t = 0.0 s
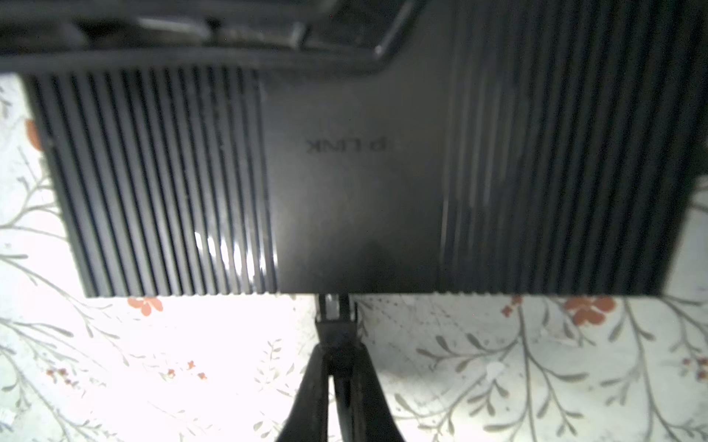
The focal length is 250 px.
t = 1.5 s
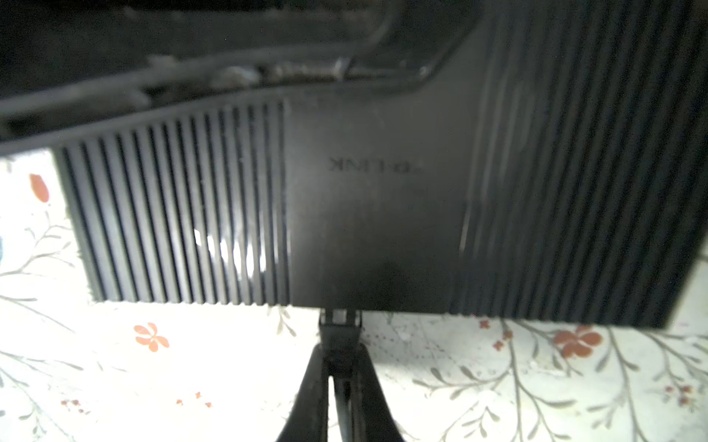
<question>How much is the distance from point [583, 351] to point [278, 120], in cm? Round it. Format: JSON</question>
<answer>{"value_cm": 13}</answer>
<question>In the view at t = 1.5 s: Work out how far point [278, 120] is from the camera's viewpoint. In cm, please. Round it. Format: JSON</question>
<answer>{"value_cm": 5}</answer>
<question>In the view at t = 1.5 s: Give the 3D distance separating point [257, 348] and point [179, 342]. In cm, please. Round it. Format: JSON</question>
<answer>{"value_cm": 3}</answer>
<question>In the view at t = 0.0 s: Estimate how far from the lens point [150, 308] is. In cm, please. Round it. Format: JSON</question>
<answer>{"value_cm": 10}</answer>
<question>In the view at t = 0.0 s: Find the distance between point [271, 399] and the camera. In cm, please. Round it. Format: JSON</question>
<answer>{"value_cm": 10}</answer>
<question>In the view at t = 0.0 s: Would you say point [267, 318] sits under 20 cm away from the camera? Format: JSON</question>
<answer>{"value": true}</answer>
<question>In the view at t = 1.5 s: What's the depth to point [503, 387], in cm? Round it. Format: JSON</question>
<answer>{"value_cm": 10}</answer>
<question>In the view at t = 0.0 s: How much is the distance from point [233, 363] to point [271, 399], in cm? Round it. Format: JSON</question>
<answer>{"value_cm": 2}</answer>
